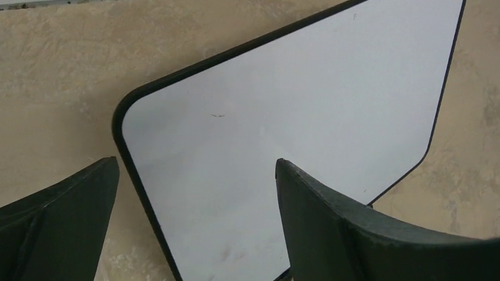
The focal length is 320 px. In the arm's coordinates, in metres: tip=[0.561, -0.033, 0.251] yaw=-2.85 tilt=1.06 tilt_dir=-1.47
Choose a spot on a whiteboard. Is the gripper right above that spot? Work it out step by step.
Whiteboard: pixel (318, 96)
Going straight down, the gripper lands at: (164, 167)
Offset right in the picture ~ 0.138 m
Offset up in the picture ~ 0.064 m
Picture right, in the arm's axes = (cos(yaw), sin(yaw)) = (cos(-2.85), sin(-2.85)) = (-0.958, -0.287)
Picture up, in the arm's axes = (-sin(yaw), cos(yaw)) = (0.287, -0.958)
Move = offset right * picture right + offset up * picture up = 0.138 * (-0.958, -0.287) + 0.064 * (0.287, -0.958) = (-0.114, -0.101) m
Target = tip + move = (0.561, -0.033) + (-0.114, -0.101) = (0.447, -0.134) m
Distance to move = sqrt((-0.114)**2 + (-0.101)**2) = 0.152 m
Lined up (within 0.02 m)? 0.152 >= 0.02, so no
